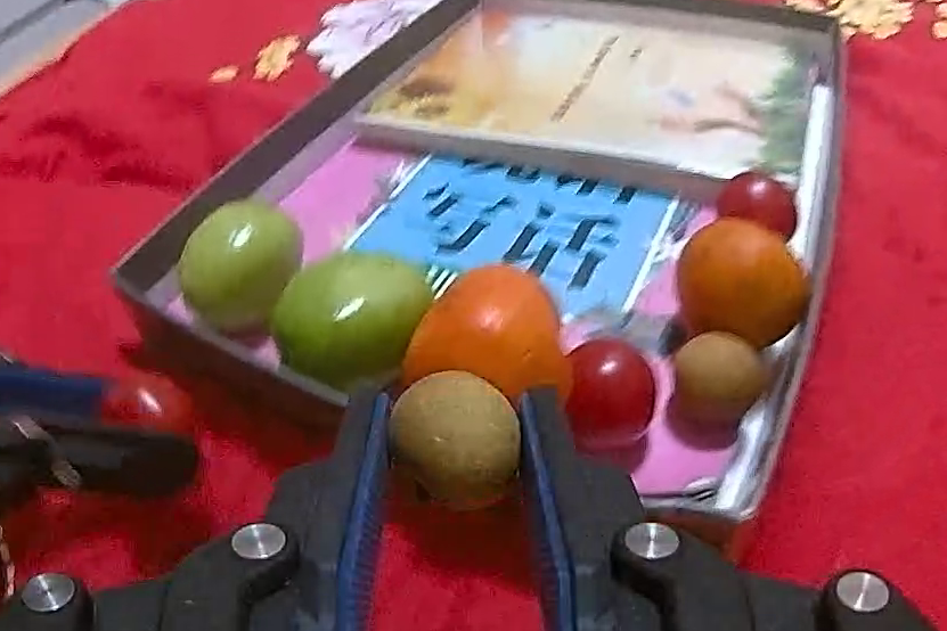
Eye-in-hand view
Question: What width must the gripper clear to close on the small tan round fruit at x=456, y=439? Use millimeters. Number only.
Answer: 23

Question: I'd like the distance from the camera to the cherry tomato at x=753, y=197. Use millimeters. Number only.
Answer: 230

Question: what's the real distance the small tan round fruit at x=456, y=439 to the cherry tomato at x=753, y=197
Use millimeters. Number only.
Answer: 166

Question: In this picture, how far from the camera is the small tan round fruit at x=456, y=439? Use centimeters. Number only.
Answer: 11

